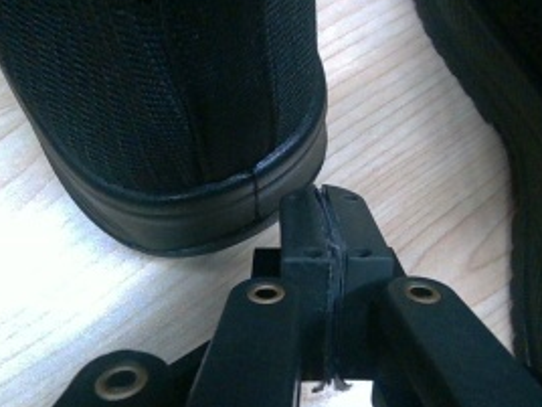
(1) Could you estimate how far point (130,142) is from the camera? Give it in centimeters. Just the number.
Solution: 10.1
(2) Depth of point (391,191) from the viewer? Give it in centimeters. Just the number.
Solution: 14.4
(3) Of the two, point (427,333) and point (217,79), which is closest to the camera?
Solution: point (427,333)
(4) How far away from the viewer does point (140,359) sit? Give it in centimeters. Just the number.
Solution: 6.3
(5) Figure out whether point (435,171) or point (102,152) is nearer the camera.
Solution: point (102,152)
